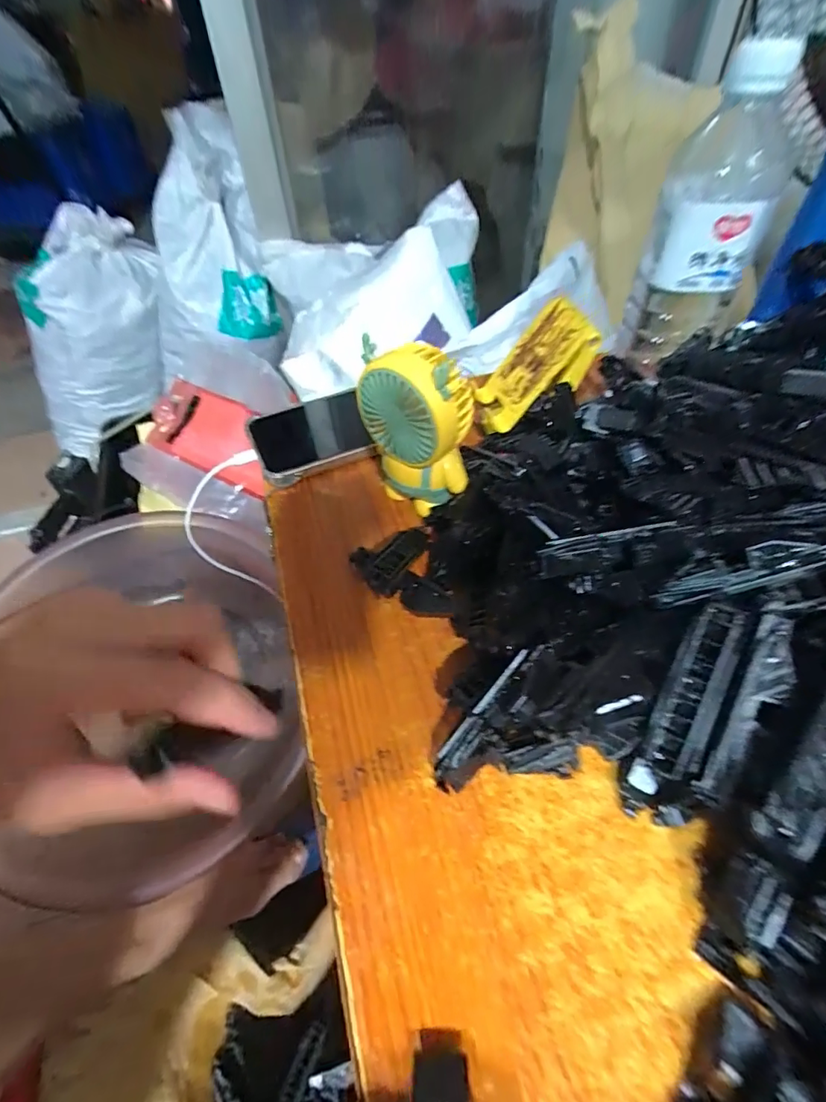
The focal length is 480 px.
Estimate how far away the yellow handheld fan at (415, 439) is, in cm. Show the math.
Edges: (418, 341), (418, 514)
Actual size ≈ 11.0 cm
Apparent size = 514 - 341 = 173 px
Distance from the camera = focal length · actual size / apparent size = 480 · 11.0 / 173 = 30.5 cm
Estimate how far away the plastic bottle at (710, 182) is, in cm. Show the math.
Edges: (787, 37), (647, 363)
Actual size ≈ 22.8 cm
Apparent size = √((787 - 647)² + (363 - 37)²) = 355 px
Distance from the camera = focal length · actual size / apparent size = 480 · 22.8 / 355 = 30.8 cm
